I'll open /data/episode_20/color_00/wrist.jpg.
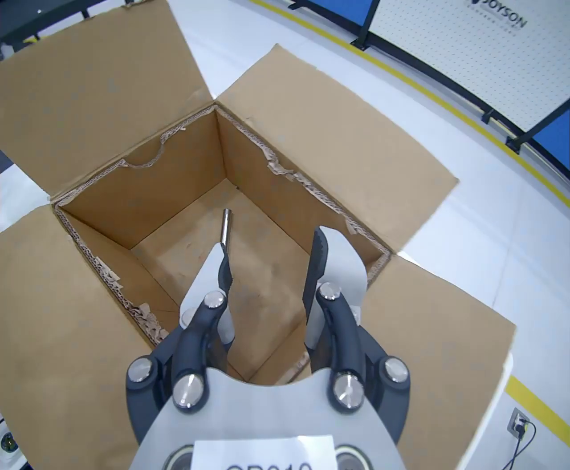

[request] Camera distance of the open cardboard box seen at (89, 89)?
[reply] Roughly 20 centimeters.
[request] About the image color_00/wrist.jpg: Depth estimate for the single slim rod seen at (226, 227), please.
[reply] That's 38 centimeters.
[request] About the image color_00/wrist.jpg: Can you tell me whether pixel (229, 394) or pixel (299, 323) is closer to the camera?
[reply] Pixel (229, 394), it seems.
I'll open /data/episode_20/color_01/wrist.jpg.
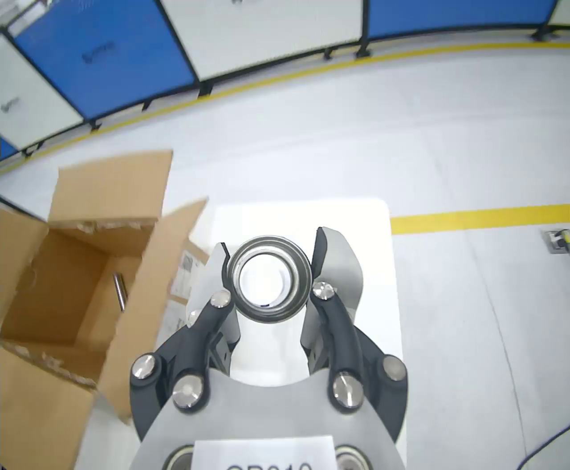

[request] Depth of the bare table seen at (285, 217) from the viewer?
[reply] Approximately 46 centimeters.
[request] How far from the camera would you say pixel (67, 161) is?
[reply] It's about 213 centimeters away.
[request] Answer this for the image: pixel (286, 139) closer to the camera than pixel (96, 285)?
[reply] no
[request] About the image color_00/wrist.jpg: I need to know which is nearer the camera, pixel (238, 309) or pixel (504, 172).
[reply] Should be pixel (238, 309).
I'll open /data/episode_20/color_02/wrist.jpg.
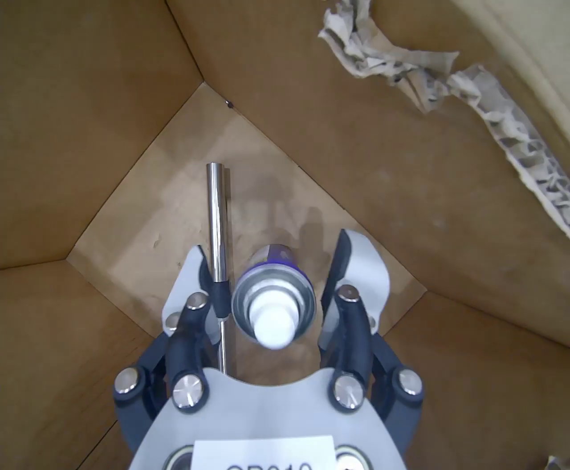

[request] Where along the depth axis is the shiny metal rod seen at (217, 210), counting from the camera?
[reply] Depth: 19 centimeters.
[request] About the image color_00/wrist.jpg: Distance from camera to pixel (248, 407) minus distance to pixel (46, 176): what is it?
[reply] Depth difference is -14 centimeters.
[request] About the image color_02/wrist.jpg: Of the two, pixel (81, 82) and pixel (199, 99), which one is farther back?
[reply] Pixel (199, 99) lies farther out.
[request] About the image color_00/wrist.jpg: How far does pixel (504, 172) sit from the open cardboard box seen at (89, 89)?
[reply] The distance is about 219 centimeters.
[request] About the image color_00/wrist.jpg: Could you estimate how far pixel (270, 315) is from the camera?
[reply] 35 centimeters from the camera.
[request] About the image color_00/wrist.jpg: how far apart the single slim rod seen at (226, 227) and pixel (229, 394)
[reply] Roughly 33 centimeters.
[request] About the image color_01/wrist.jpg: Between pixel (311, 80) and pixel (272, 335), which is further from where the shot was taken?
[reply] Pixel (311, 80) is farther.
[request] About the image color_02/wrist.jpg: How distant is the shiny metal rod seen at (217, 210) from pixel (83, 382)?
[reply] Straight line: 15 centimeters.
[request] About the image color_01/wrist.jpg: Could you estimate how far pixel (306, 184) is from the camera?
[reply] Its depth is about 125 centimeters.
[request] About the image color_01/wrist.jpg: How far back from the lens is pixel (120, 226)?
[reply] I'd estimate 38 centimeters.
